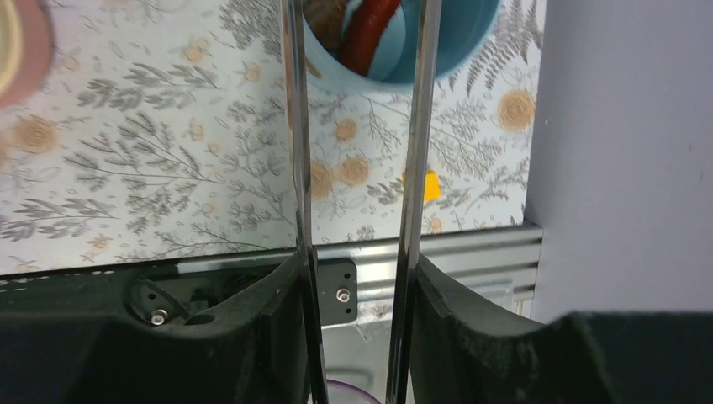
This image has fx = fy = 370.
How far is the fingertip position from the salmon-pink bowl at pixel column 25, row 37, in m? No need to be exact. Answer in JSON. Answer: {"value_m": 0.27}
